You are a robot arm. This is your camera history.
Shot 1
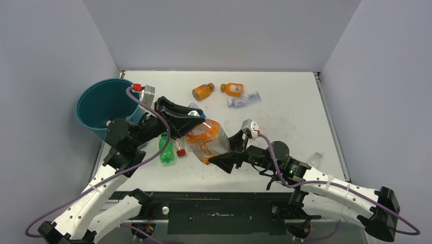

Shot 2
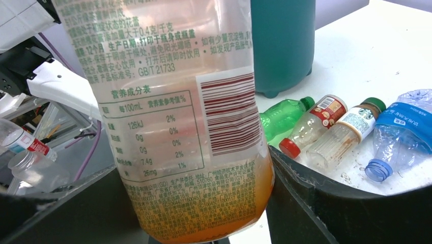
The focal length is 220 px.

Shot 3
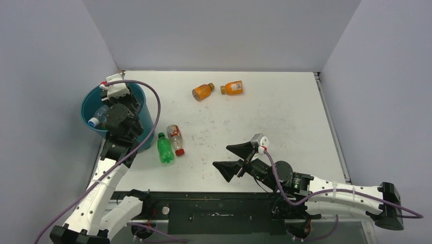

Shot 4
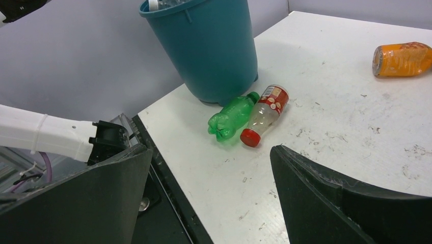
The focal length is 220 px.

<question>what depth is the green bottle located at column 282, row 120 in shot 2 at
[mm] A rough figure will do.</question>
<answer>448</answer>
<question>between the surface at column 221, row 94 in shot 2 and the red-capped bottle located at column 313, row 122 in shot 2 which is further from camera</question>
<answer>red-capped bottle located at column 313, row 122 in shot 2</answer>
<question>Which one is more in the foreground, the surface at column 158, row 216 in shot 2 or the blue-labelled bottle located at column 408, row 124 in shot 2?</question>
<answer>surface at column 158, row 216 in shot 2</answer>
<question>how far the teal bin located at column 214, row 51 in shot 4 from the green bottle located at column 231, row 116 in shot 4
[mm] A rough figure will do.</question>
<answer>141</answer>
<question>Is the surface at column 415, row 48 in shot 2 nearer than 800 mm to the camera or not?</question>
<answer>yes</answer>
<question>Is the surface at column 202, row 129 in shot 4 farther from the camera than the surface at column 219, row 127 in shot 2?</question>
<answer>yes</answer>
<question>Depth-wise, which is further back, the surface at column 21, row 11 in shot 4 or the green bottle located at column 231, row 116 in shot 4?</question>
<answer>green bottle located at column 231, row 116 in shot 4</answer>
